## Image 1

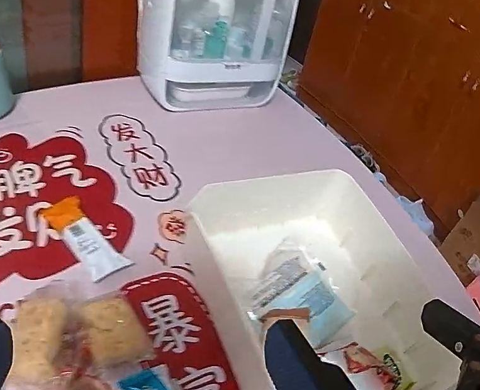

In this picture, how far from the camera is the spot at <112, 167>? approx. 555 millimetres
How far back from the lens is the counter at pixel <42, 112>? approx. 617 millimetres
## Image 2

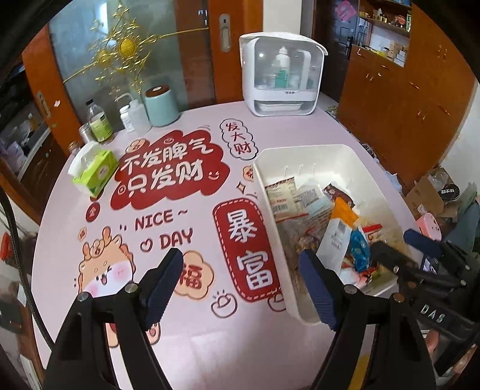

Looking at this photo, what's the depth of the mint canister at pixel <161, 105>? approx. 521 millimetres
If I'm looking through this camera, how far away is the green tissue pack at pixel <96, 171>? approx. 390 millimetres
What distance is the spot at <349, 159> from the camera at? approx. 380 millimetres
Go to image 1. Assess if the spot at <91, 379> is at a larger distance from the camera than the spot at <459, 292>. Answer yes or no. no
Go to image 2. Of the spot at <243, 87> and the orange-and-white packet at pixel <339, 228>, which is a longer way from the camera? the spot at <243, 87>
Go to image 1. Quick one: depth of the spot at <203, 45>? approx. 652 millimetres
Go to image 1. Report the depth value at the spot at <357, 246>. approx. 527 millimetres
